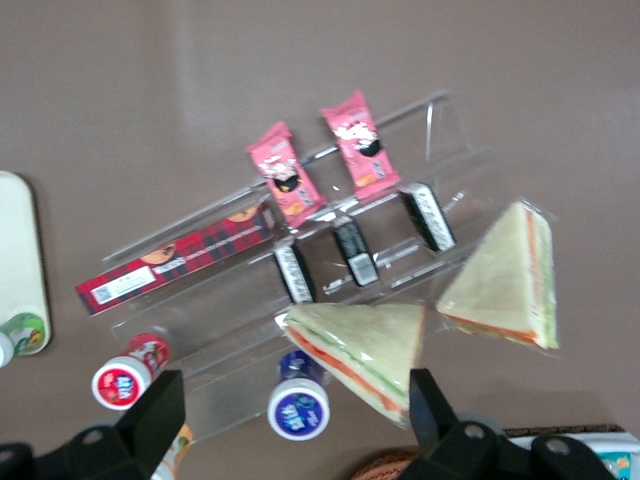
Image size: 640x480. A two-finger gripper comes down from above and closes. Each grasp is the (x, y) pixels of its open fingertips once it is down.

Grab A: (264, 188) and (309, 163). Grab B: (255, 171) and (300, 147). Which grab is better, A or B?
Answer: B

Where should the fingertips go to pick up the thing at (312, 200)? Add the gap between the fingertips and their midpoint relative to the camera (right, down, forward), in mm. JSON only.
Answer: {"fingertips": [[258, 175], [301, 152]], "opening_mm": 63, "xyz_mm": [-58, -99, 502]}

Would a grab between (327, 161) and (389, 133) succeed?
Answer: Yes

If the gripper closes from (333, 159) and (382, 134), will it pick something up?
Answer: Yes

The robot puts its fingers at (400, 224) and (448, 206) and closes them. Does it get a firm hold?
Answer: Yes

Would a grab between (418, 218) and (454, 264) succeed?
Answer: No

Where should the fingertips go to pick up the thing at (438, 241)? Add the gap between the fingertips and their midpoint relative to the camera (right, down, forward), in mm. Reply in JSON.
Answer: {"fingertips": [[405, 225], [443, 206]], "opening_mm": 48, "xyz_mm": [115, -29, 441]}

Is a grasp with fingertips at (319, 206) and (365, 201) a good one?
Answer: No

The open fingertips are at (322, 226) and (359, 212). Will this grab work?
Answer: Yes

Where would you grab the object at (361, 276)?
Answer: [[333, 258], [373, 239]]

